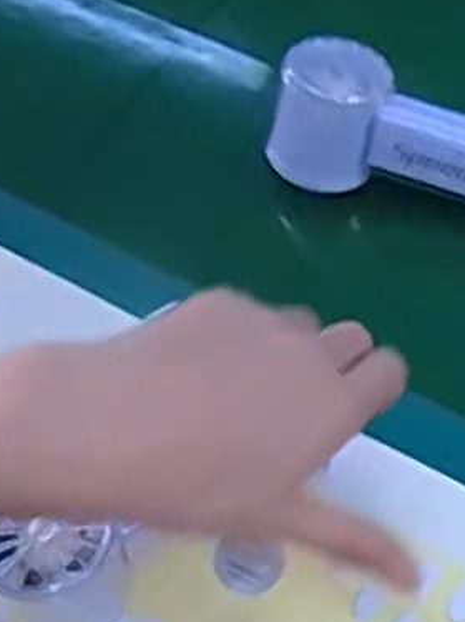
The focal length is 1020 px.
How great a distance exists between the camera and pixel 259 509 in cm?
32.5

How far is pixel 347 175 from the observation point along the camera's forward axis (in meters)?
0.538

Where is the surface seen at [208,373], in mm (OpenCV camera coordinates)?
(-7, 19, 318)

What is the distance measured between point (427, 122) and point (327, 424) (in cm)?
23.0

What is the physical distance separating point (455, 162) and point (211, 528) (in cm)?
27.1

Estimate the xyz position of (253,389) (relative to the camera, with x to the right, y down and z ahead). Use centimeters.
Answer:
(0.7, 2.5, 32.2)

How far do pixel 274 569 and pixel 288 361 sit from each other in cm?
13.2

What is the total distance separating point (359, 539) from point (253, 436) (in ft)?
0.201

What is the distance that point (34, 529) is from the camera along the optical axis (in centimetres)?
39.3

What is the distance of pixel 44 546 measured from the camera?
0.389m

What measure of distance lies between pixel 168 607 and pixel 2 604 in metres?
0.069

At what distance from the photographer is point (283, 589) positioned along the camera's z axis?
1.394 ft

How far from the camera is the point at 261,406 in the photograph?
32.2cm

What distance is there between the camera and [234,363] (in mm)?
325

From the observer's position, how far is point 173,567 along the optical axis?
0.426 m

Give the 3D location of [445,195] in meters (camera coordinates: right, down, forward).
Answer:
(0.110, -0.059, 0.529)

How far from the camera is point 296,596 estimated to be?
1.390 ft

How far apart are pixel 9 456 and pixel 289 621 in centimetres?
17.8
